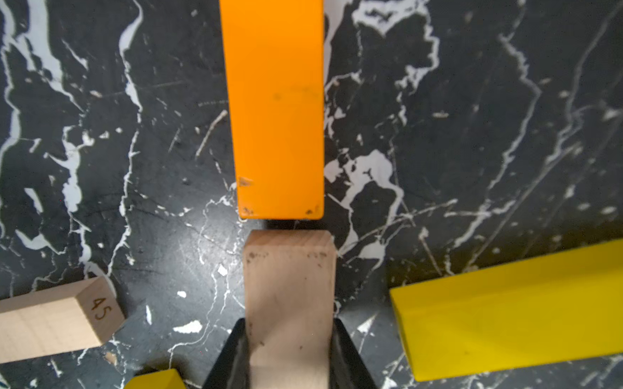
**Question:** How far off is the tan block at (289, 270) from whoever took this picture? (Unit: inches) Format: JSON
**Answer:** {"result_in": 2.9}

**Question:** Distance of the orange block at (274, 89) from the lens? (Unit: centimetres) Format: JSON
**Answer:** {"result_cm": 6.7}

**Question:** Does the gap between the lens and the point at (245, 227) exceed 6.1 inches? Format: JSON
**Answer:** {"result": false}

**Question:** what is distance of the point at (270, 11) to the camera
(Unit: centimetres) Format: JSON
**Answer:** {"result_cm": 6.2}

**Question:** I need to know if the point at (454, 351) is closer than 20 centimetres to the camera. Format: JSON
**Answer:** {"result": true}

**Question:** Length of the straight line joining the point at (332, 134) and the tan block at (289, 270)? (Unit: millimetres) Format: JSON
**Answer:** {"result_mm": 45}

